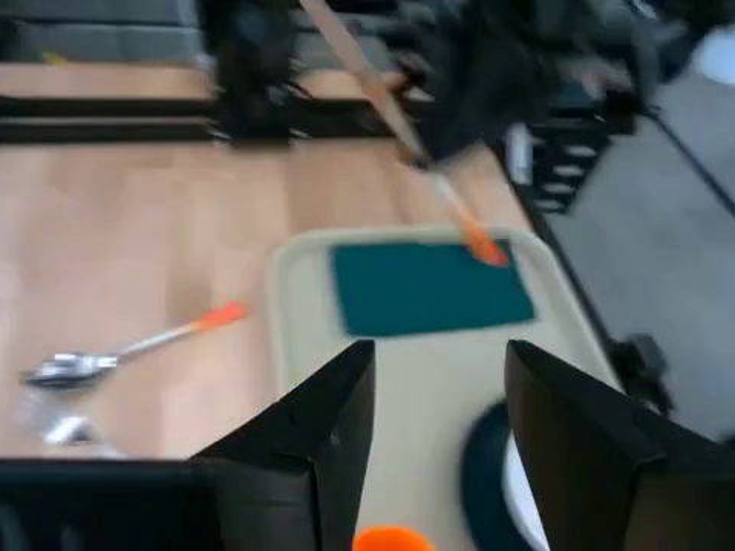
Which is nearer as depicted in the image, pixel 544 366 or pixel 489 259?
pixel 544 366

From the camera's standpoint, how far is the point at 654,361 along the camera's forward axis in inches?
20.18

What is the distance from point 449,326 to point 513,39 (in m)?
0.351

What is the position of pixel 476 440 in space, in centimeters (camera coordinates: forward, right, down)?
(48.2, 10.8, 16.3)

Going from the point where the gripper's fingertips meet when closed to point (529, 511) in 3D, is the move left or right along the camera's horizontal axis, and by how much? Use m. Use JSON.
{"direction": "right", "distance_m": 0.128}

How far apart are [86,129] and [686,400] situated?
5.657ft

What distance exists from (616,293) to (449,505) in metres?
1.542

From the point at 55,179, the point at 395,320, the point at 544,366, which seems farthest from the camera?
the point at 55,179

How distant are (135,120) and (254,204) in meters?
0.228

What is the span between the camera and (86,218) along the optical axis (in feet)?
1.967

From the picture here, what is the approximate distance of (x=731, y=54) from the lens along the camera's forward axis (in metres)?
2.805

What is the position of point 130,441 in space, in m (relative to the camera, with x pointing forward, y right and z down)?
(0.450, -0.212, 0.149)

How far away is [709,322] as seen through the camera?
1718 millimetres

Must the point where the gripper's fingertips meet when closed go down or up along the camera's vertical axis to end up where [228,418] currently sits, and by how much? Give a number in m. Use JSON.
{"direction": "down", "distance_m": 0.116}

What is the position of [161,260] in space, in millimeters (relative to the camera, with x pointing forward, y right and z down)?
(577, -235, -17)

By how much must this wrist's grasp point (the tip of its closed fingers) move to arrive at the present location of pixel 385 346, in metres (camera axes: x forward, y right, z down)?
(0.431, 0.005, 0.058)

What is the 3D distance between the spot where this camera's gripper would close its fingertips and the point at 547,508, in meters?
0.037

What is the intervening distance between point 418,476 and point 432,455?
0.99 inches

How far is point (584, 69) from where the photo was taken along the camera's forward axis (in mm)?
268

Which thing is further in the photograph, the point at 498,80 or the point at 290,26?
the point at 290,26

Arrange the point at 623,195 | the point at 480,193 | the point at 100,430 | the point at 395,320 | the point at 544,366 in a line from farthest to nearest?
the point at 623,195
the point at 480,193
the point at 395,320
the point at 100,430
the point at 544,366

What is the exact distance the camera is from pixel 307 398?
77 millimetres

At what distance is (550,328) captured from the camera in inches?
23.03

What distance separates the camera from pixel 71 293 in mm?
535

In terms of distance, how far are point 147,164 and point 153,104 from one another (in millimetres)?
108

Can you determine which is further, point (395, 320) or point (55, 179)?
point (55, 179)

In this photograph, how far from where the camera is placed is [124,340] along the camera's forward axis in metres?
0.509
